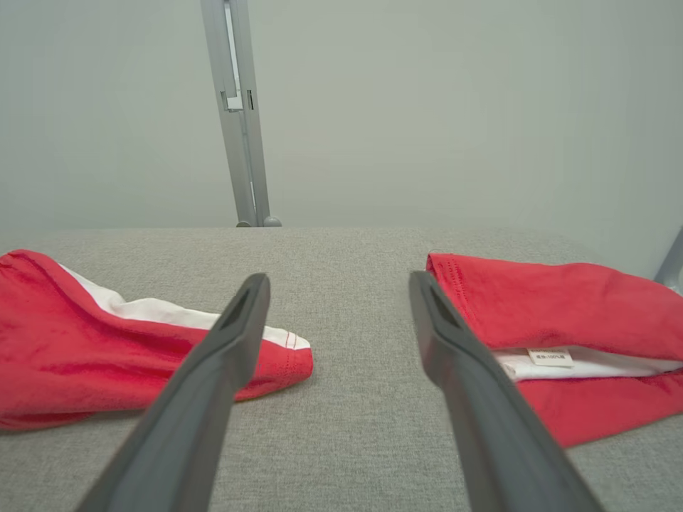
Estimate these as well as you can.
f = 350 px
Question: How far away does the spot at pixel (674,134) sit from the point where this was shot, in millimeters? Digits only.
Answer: 688

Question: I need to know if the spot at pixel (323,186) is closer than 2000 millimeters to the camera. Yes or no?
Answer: yes

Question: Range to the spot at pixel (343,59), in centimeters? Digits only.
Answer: 62.7

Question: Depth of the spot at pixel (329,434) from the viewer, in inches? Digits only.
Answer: 8.2

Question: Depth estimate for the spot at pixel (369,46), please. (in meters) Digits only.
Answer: 0.617

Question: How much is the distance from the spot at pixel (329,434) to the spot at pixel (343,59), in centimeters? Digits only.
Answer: 62.2

